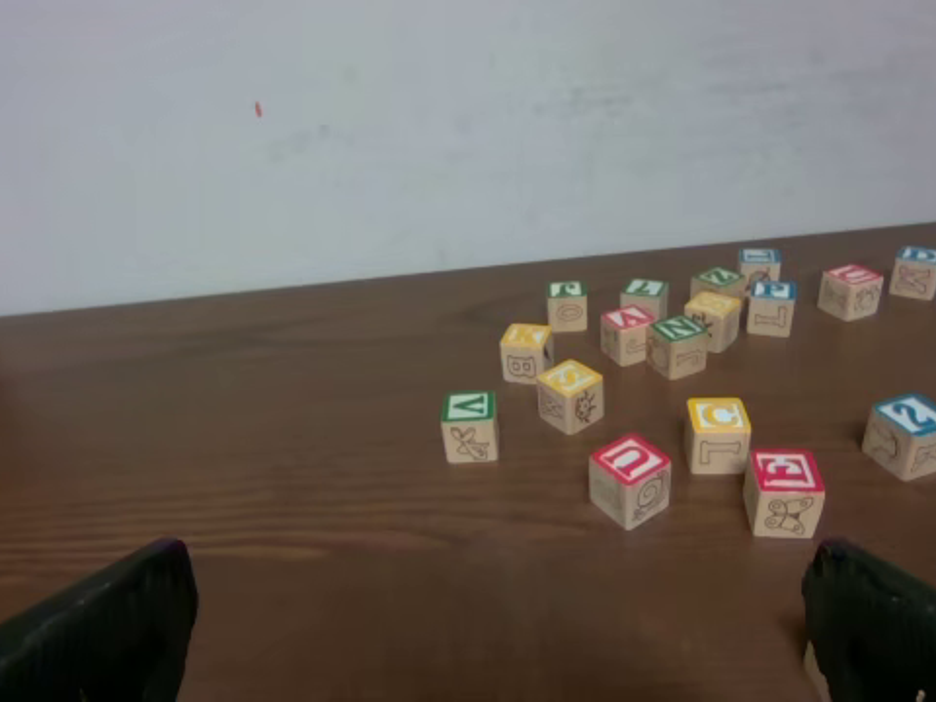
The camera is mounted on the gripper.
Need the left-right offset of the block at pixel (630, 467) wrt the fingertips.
right 0.067 m
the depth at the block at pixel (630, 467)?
0.311 m
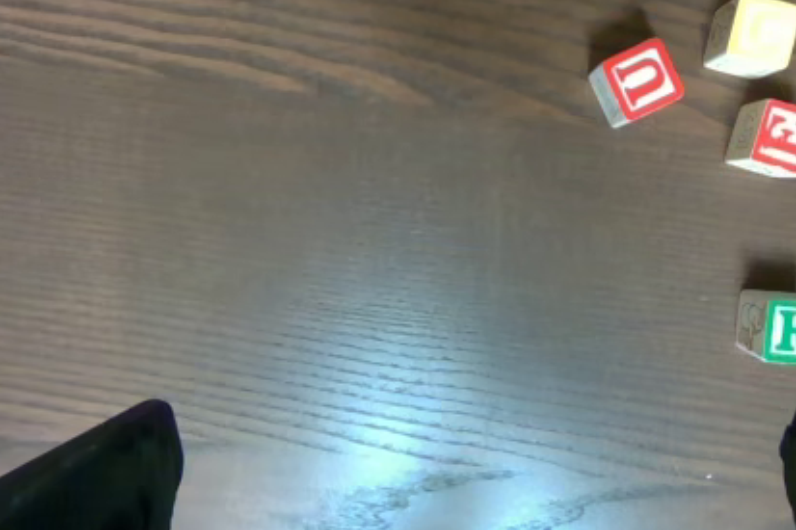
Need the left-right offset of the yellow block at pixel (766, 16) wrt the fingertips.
right 0.132 m
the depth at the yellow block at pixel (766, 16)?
0.284 m
